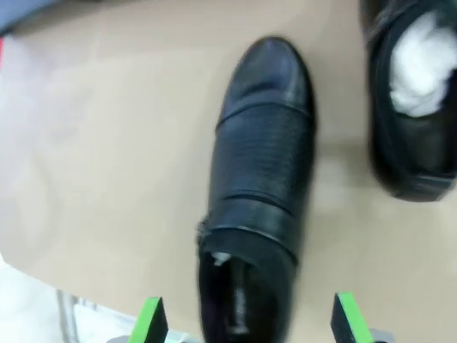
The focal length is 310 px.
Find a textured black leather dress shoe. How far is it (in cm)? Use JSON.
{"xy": [249, 240], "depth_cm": 19.1}
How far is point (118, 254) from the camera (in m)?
0.338
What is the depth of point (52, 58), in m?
0.325
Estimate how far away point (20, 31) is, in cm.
33.9
